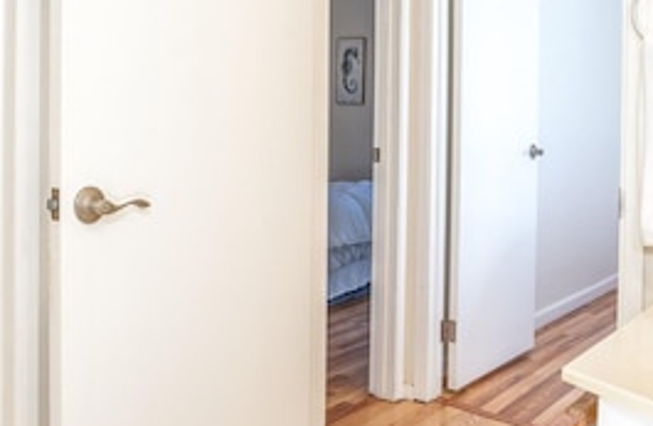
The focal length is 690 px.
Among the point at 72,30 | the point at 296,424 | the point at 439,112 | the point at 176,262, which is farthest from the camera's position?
the point at 439,112

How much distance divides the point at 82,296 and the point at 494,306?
216cm

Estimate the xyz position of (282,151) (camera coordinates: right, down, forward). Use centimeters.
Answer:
(-11, -15, 166)

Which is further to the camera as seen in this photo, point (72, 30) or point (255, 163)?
point (255, 163)

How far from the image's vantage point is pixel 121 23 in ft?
4.00

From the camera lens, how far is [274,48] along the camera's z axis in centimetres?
159

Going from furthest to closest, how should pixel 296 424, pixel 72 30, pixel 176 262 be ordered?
pixel 296 424, pixel 176 262, pixel 72 30

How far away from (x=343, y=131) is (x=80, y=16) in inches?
183

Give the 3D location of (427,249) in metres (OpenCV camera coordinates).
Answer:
(0.37, 0.12, 2.72)

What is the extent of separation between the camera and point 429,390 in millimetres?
2832

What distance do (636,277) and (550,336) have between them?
245 centimetres

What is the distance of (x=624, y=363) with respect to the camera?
0.89 m

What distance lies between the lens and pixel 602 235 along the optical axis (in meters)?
4.47

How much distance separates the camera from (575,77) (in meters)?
3.94

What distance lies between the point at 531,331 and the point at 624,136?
218 cm

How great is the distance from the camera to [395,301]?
8.99 feet

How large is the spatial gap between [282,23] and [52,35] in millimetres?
606

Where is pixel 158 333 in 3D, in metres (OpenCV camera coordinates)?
(-0.34, 0.23, 1.39)

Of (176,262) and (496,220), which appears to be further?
(496,220)

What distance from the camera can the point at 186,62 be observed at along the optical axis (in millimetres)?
1359

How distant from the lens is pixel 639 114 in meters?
1.31

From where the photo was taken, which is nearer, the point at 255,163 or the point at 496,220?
the point at 255,163

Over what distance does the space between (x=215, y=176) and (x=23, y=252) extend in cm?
42
